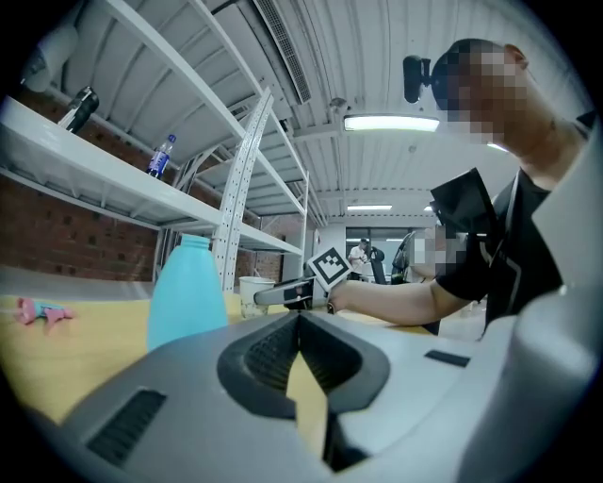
the spot at pixel (257,301) z distance from camera: 0.25m.
farther from camera (the light blue bottle-shaped container near (187,293) vs the spot at pixel (337,230)): The spot at pixel (337,230).
nearer of the spot at pixel (409,177) and the spot at pixel (341,199): The spot at pixel (409,177).
closer: the spot at pixel (292,154) or the spot at pixel (371,127): The spot at pixel (292,154).
